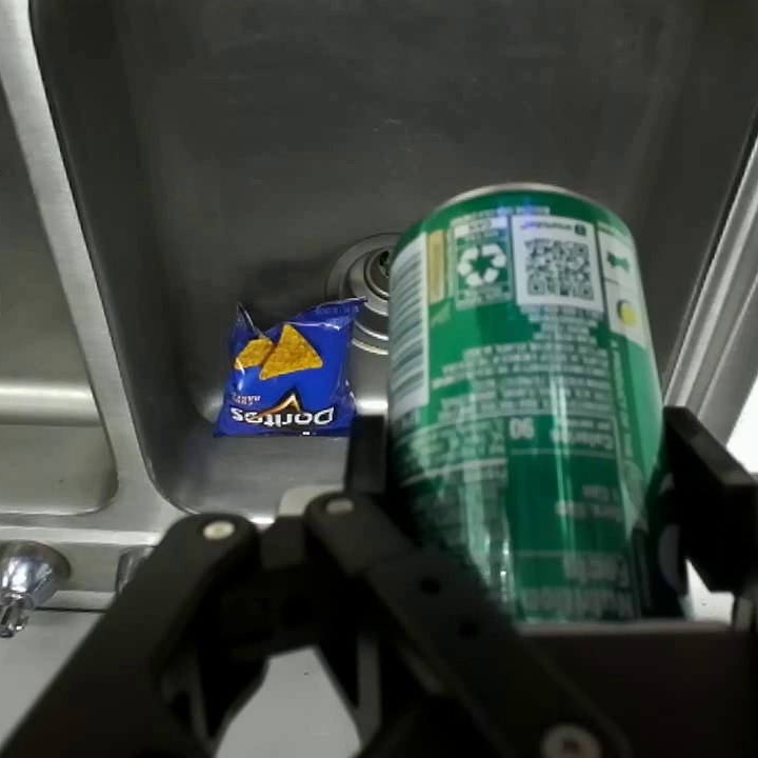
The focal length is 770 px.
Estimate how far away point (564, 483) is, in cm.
13.0
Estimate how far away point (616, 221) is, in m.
0.164
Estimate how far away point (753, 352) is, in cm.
43.7
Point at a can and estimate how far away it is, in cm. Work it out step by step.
Position in the image: (530, 346)
Endpoints: (389, 403), (661, 403)
Apparent size = 661 - 389 = 272 px
True size ≈ 5.3 cm
Depth = focal length × true size / apparent size = 770 × 5.3 / 272 = 15.0 cm
